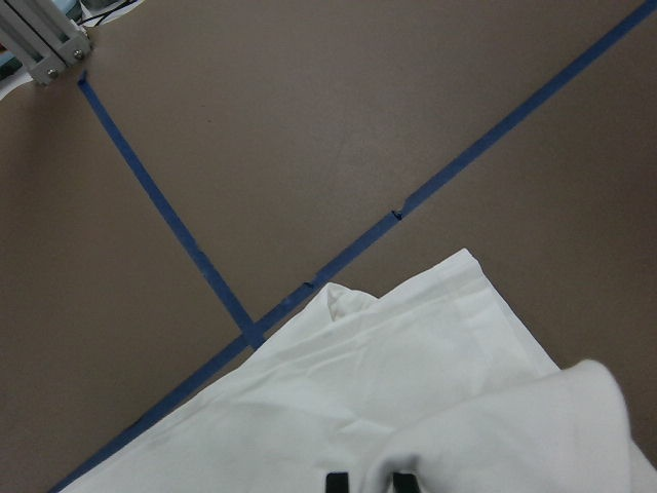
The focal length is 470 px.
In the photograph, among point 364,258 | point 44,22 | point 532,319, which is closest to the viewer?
point 532,319

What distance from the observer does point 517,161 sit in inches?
12.50

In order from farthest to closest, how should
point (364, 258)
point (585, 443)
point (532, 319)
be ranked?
point (364, 258), point (532, 319), point (585, 443)

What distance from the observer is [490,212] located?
30.7 centimetres

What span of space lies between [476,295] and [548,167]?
4.05 inches

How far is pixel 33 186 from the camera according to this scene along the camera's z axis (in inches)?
17.21

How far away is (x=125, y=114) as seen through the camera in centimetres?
44.6

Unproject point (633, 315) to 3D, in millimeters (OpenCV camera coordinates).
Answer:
(166, 39, 259)

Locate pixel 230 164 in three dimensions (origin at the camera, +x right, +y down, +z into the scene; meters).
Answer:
(-0.080, -0.065, 0.385)

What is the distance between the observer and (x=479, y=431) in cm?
22.5

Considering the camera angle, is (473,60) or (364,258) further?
(473,60)

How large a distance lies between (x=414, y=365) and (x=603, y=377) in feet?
0.312

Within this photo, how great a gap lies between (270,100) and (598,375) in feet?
1.026

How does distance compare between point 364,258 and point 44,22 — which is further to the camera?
point 44,22

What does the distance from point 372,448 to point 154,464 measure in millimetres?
134

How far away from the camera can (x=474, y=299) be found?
27.8cm

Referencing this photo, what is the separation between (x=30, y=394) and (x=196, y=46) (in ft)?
1.101

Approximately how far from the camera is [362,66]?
1.288 feet

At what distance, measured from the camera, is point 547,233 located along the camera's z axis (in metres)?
0.291

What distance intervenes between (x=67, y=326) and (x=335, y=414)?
221mm

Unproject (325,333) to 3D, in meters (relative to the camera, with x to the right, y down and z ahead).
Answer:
(-0.002, 0.055, 0.294)

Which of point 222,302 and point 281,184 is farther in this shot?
point 281,184

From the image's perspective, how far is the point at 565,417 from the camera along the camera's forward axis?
0.744 feet
